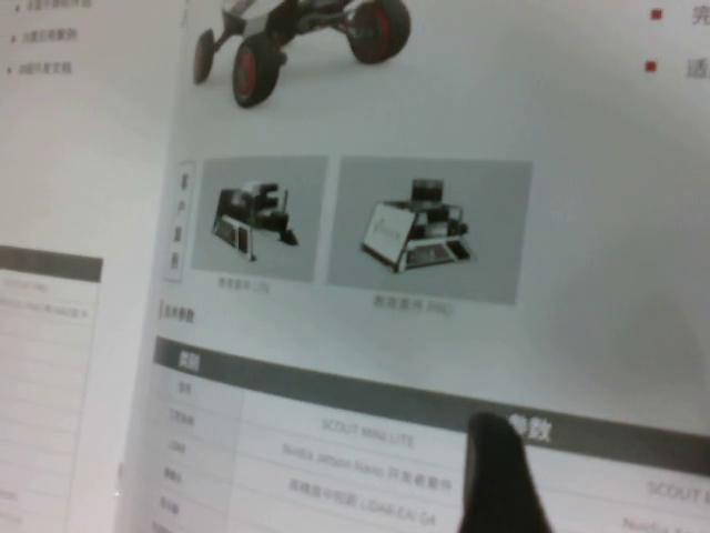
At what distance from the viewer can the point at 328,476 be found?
159mm

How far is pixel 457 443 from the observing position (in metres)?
0.146

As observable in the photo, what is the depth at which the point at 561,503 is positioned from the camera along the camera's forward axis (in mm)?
137

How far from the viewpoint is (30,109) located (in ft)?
0.695

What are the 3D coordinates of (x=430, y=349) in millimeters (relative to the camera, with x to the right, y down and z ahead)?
(17, 15, 150)

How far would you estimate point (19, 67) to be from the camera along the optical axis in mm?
212

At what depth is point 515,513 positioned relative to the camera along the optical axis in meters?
0.083

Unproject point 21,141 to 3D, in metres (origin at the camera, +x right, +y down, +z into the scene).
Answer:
(-0.104, -0.044, 0.213)

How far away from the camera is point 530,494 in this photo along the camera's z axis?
3.48 inches

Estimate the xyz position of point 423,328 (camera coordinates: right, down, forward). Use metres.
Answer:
(0.016, 0.011, 0.151)

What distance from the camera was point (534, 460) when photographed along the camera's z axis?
0.457 ft

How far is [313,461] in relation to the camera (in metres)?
0.161
